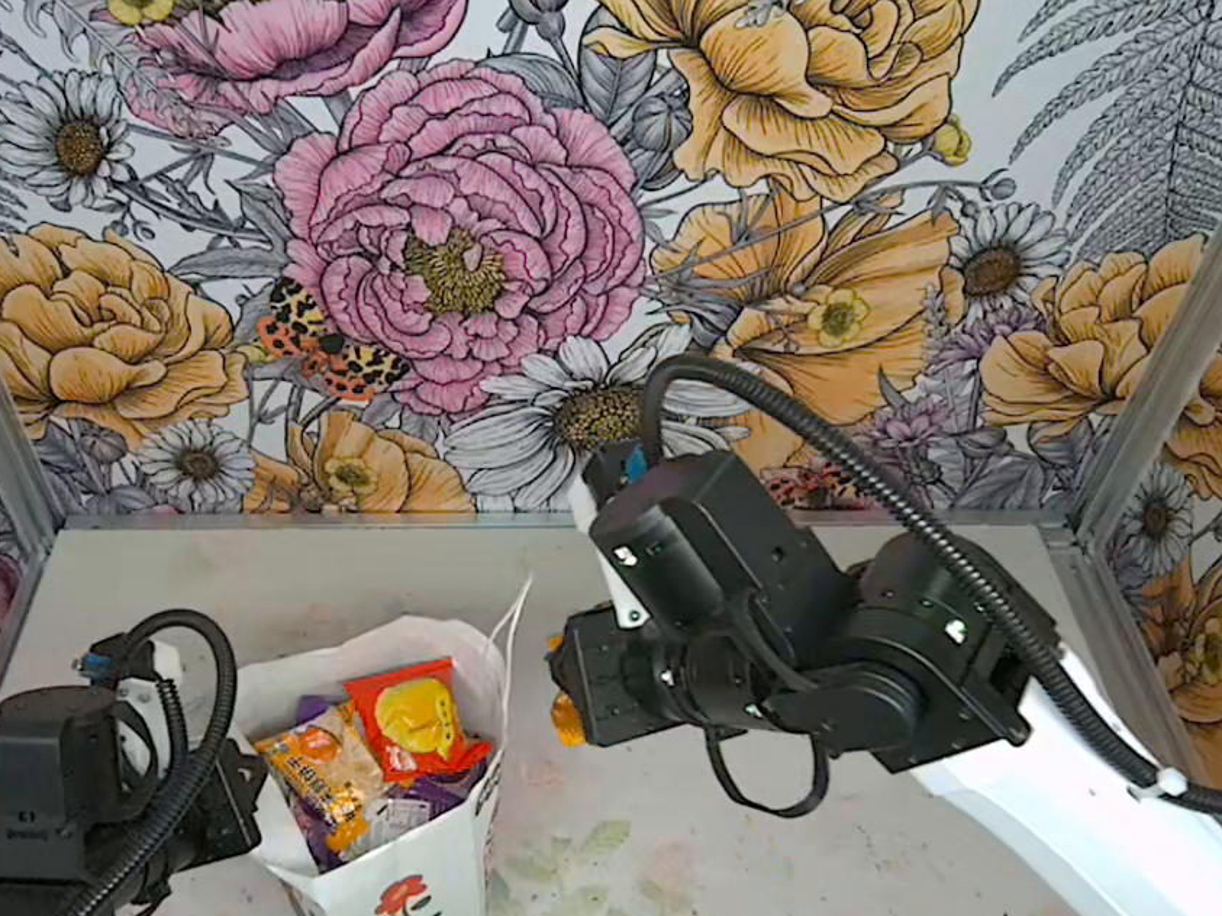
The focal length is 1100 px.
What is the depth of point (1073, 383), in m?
1.14
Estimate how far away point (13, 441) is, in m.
1.14
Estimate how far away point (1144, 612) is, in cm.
119.7
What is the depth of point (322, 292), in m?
1.04
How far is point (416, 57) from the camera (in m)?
0.89
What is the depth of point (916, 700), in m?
0.40
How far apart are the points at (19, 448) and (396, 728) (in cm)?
62.2
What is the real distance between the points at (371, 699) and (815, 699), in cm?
43.7
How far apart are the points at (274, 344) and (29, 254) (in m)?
0.23
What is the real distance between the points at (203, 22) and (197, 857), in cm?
64.7
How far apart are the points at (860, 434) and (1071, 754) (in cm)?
84.6
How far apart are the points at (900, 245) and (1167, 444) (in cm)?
38.8
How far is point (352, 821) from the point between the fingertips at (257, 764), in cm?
7.7
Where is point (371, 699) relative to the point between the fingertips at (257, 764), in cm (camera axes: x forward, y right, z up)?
3.5, 7.3, 4.2
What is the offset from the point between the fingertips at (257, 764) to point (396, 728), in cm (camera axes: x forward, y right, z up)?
3.3, 9.1, 2.2
